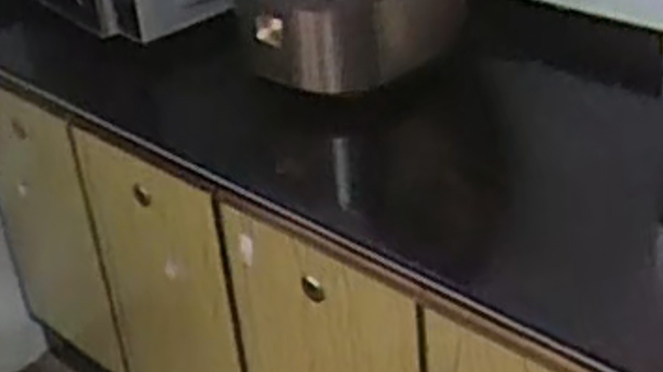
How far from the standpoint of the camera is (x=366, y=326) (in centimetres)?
143.8

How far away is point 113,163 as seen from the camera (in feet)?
5.398

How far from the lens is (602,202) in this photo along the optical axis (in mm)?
1653

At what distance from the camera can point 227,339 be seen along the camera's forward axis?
1676 mm

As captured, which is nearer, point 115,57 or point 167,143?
point 167,143

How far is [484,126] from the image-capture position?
158.1 centimetres

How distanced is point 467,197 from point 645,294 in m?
0.335

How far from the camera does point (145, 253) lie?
1.709 m

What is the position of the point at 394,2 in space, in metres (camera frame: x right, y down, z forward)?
(0.085, -0.248, 1.463)

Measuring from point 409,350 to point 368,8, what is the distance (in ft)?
1.512

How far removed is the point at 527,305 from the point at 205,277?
1.636 feet

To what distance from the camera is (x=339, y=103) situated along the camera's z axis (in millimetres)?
1464

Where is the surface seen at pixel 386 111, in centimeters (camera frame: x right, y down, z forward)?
(7.6, -10.4, 150.1)

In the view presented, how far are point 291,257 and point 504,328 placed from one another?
373 millimetres

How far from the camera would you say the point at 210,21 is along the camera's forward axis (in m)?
1.661

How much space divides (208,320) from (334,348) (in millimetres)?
293

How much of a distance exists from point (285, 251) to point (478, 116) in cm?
36.7

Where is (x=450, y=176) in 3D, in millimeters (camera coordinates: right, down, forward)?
(175, -14, 1603)

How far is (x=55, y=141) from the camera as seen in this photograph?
1.771 metres

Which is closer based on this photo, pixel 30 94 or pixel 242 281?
pixel 242 281

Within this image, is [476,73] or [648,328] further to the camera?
[648,328]
